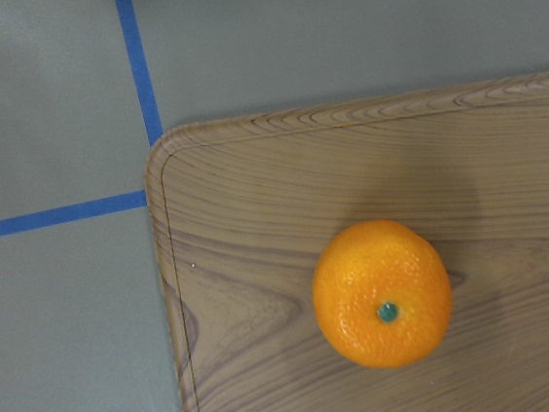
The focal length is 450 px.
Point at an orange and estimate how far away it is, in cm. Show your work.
Position in the image: (382, 289)
Edges: (382, 220), (382, 366)
Size in pixels = 366 - 220 = 146 px
Actual size ≈ 7.0 cm
Depth = focal length · actual size / size in pixels = 450 · 7.0 / 146 = 21.6 cm
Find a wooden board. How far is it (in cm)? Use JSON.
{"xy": [502, 170], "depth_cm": 25.2}
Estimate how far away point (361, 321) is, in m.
0.212
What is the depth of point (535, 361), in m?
0.260
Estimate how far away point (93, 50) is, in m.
0.276
